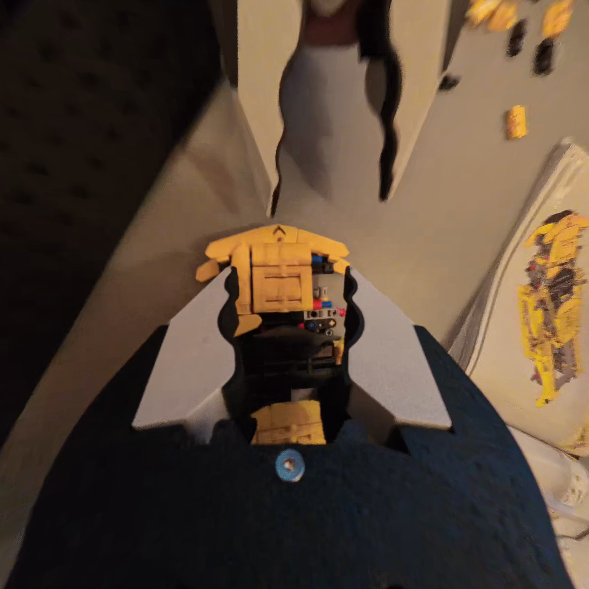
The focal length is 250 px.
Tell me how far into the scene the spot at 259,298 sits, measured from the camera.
16.1 centimetres
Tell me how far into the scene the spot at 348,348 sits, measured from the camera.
8.1 centimetres
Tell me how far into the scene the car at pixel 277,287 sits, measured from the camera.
16.3 centimetres
